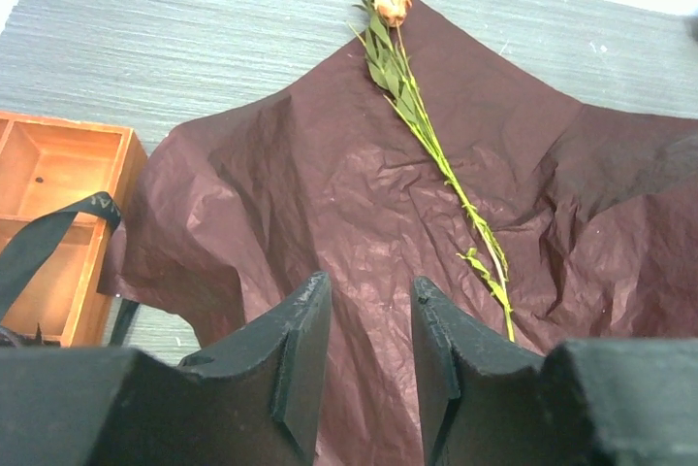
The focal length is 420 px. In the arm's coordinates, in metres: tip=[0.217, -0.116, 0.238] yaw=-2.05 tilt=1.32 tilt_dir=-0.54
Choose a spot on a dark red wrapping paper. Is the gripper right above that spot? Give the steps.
Dark red wrapping paper: at (630, 201)
Where the gripper would land: (313, 367)
Offset right in the image ≈ 0.255 m
Offset up in the image ≈ 0.129 m
Image right, in the arm's axes = (cos(yaw), sin(yaw)) = (cos(-2.05), sin(-2.05)) = (-0.461, -0.887)
Image up, in the arm's axes = (-sin(yaw), cos(yaw)) = (0.887, -0.461)
Move = offset right × image right + offset up × image up = 0.255 × (-0.461, -0.887) + 0.129 × (0.887, -0.461) = (-0.003, -0.286) m
Target = tip + move = (0.217, -0.116) + (-0.003, -0.286) = (0.214, -0.402) m
Distance to move = √((-0.003)² + (-0.286)²) = 0.286 m
Lined up (within 0.02 m)? 0.286 ≥ 0.02, so no
